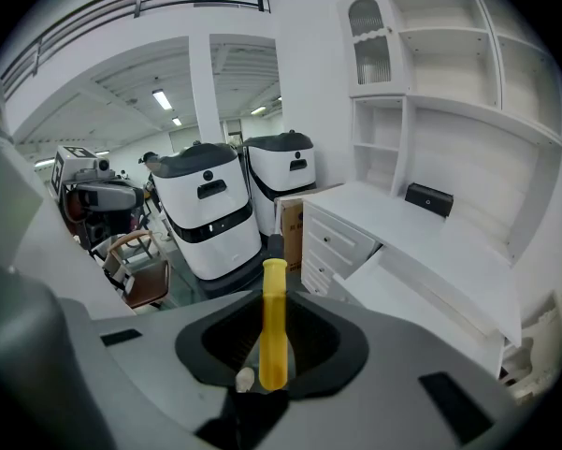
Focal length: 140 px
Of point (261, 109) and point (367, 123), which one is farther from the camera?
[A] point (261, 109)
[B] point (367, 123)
A
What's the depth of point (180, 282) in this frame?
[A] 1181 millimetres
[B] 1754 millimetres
A
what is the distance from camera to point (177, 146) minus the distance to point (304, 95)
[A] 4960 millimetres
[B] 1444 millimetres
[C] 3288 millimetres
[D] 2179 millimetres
C
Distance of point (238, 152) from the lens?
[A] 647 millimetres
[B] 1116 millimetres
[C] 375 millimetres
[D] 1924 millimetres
B
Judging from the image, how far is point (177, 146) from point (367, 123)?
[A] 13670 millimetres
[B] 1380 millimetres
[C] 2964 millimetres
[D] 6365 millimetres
D
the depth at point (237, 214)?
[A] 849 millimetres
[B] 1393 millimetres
A
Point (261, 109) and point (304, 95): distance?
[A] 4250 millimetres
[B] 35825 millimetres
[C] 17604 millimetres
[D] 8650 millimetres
A
